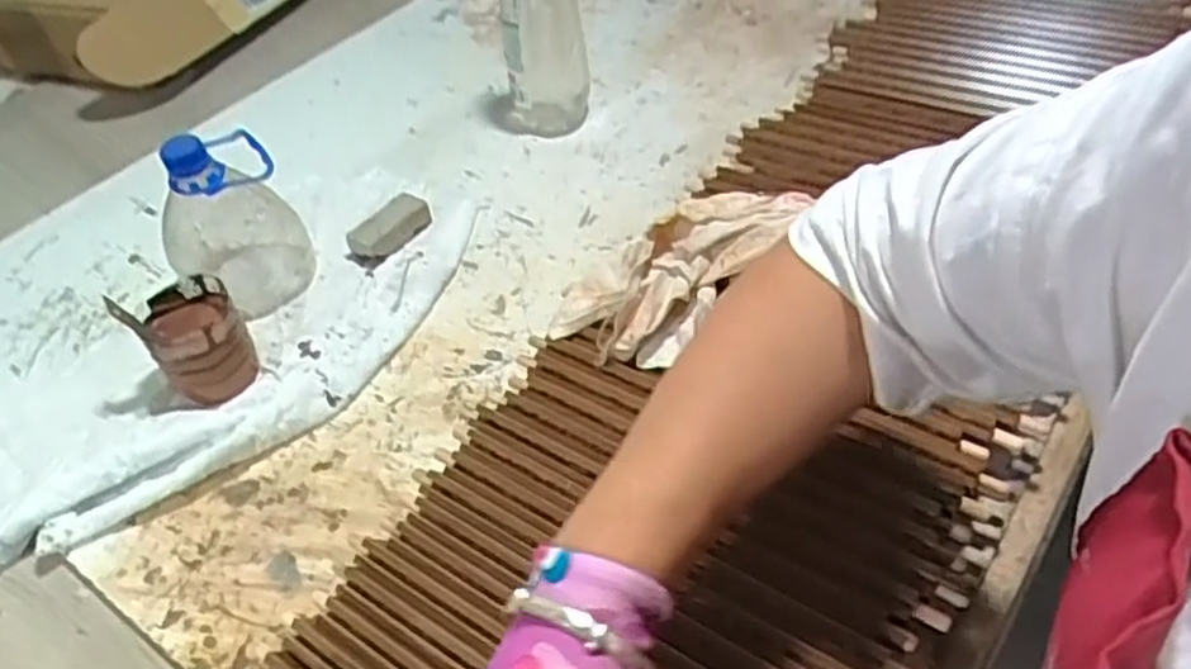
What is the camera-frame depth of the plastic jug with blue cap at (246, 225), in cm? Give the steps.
Edges: (246, 130), (246, 320)
Real span across the line of sight ≈ 14.3 cm
Span in the image = 320 - 130 = 190 px
Focal length ≈ 870 px
Depth = focal length * real span / span in the image = 870 * 14.3 / 190 = 65.5 cm
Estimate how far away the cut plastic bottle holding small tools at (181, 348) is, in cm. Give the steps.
Edges: (102, 296), (255, 379)
Real span across the line of sight ≈ 12.2 cm
Span in the image = sqrt((255 - 102)^2 + (379 - 296)^2) = 174 px
Depth = focal length * real span / span in the image = 870 * 12.2 / 174 = 61.0 cm
